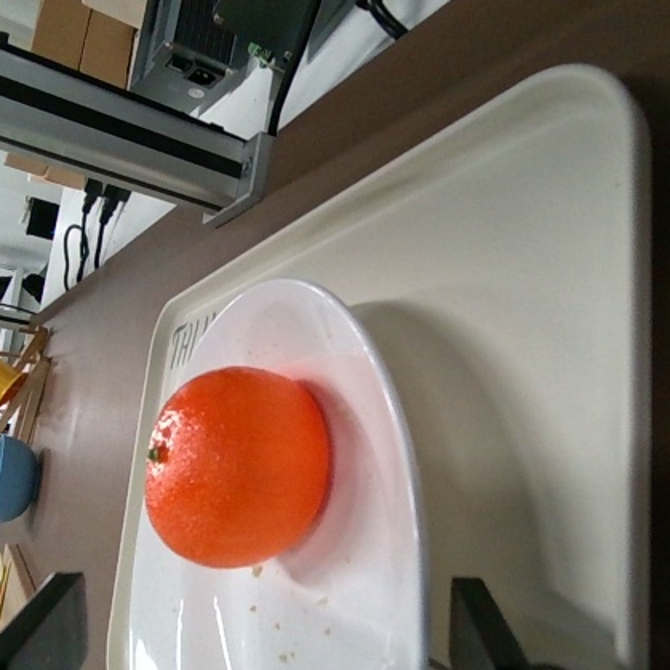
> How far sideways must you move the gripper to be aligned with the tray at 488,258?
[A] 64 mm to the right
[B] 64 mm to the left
A
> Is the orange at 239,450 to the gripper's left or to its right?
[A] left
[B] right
A
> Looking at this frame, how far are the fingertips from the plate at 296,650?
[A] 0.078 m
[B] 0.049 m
A
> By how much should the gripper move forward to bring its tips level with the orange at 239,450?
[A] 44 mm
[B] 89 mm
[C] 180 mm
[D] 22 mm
A
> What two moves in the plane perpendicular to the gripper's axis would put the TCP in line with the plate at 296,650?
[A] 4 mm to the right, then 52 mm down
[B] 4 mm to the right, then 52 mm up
A
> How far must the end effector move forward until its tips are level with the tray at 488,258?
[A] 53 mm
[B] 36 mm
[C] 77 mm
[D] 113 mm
B
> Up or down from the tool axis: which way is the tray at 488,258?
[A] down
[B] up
B
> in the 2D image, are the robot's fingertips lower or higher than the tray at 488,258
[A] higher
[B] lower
B
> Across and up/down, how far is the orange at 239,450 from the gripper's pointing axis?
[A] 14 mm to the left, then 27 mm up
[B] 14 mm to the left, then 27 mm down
A
